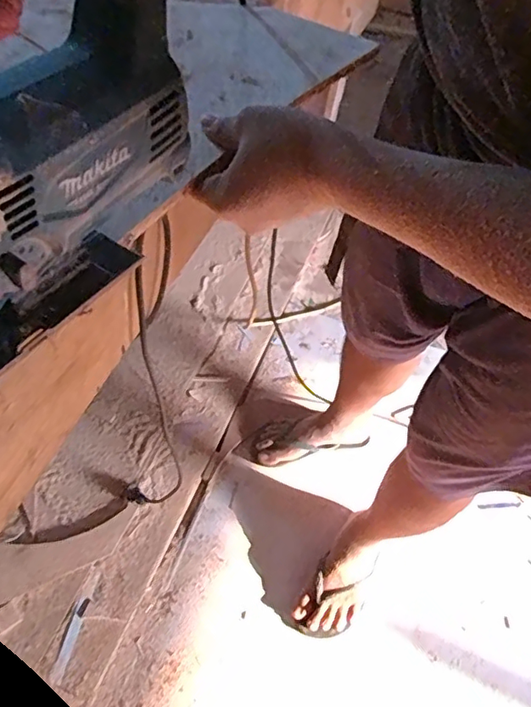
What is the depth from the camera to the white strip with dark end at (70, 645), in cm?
88.3
